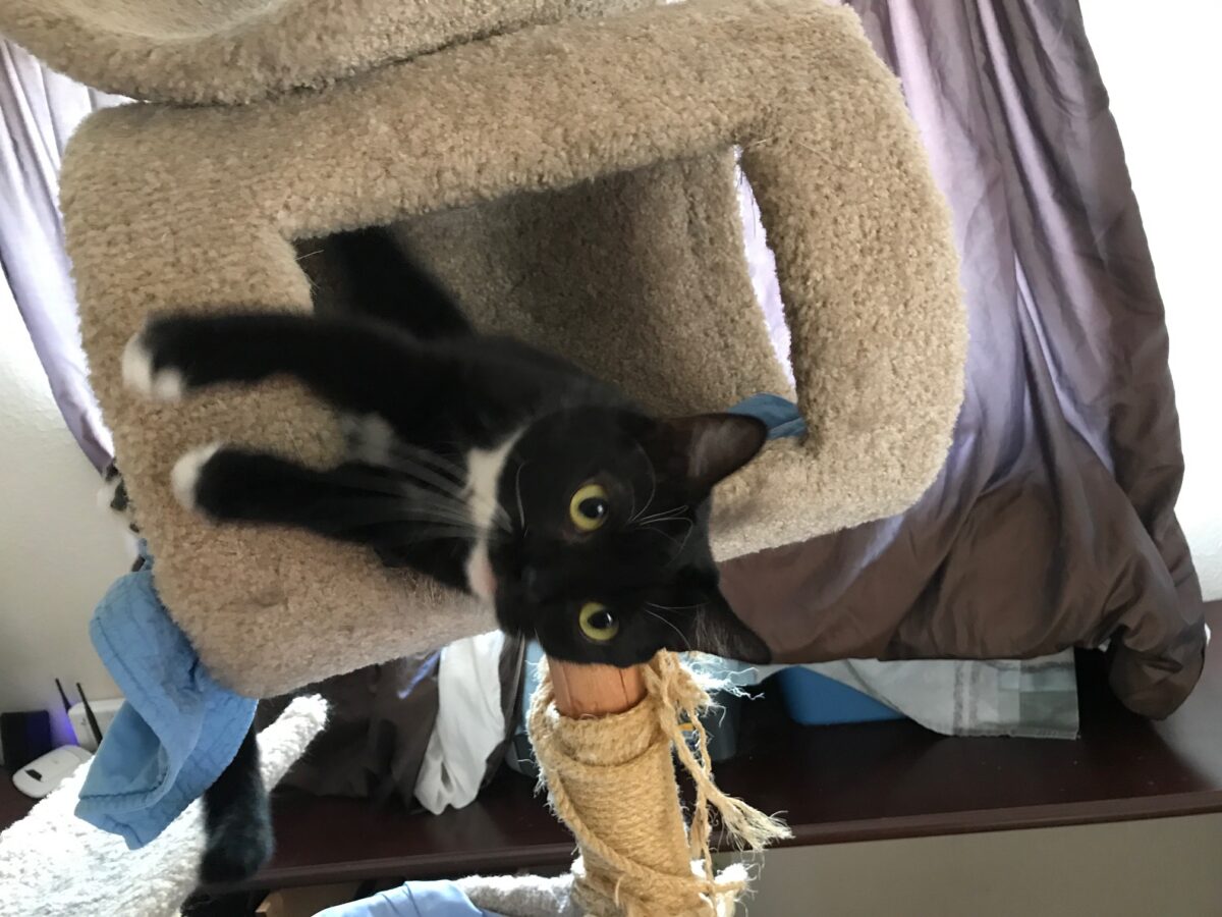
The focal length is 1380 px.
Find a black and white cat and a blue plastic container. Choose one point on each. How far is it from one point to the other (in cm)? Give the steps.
Black and white cat: at (459, 478), depth ~ 61.8 cm
Blue plastic container: at (827, 699), depth ~ 119.7 cm
Offset in the image plane ~ 32.5 cm
Depth offset = 119.7 - 61.8 = 57.9 cm
Total distance = sqrt(offset in the image plane**2 + depth offset**2) = sqrt(32.5**2 + 57.9**2) = 66.4 cm
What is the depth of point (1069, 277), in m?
1.038
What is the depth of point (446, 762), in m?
1.140
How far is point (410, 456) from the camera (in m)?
0.609
